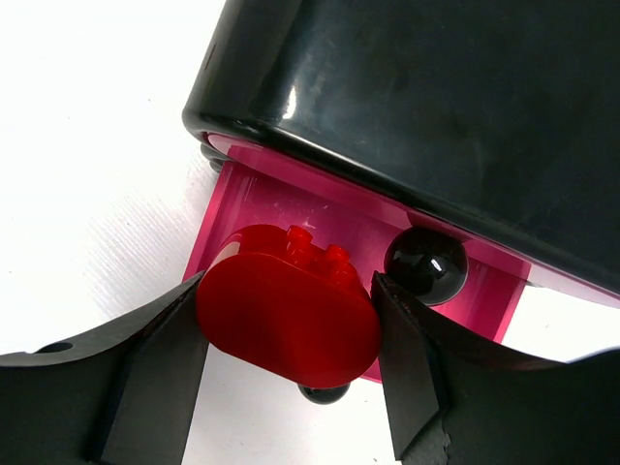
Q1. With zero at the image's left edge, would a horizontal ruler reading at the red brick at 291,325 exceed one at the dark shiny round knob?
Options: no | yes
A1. no

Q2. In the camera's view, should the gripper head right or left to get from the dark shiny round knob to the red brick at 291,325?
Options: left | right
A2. left

